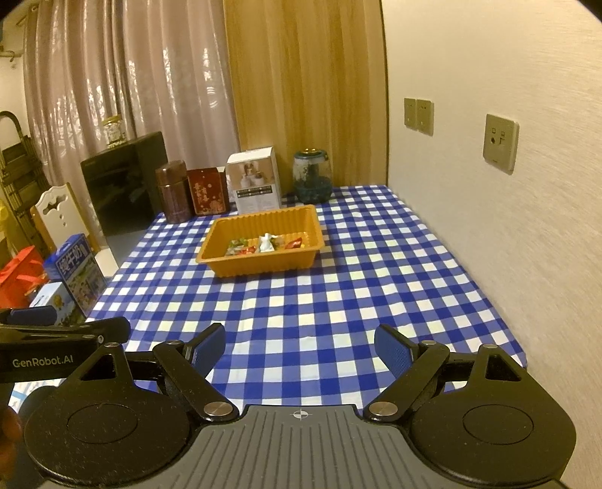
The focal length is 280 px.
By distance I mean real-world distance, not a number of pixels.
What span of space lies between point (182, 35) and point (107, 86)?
0.606 metres

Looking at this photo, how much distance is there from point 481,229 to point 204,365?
1.834ft

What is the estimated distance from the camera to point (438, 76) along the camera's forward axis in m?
0.494

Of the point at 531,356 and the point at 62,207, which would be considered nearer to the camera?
the point at 531,356

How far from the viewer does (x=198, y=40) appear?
1.241 metres

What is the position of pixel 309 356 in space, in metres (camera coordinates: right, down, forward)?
(0.014, 0.149, 0.423)

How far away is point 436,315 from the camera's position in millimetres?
457

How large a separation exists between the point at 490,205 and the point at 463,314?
8.30 inches

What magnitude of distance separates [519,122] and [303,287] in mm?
510

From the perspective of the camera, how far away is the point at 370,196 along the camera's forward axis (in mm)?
915

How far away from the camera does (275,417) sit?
5.5 centimetres

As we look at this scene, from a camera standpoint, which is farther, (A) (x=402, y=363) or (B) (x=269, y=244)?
(B) (x=269, y=244)

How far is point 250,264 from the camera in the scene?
0.593 meters

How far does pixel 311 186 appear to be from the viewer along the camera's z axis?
0.860m

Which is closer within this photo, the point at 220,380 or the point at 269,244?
the point at 220,380

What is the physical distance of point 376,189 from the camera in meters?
0.965

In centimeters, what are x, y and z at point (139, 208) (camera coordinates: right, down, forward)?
(-67.6, -22.0, 103.1)

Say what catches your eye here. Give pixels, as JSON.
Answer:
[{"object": "red bag", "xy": [19, 280]}]
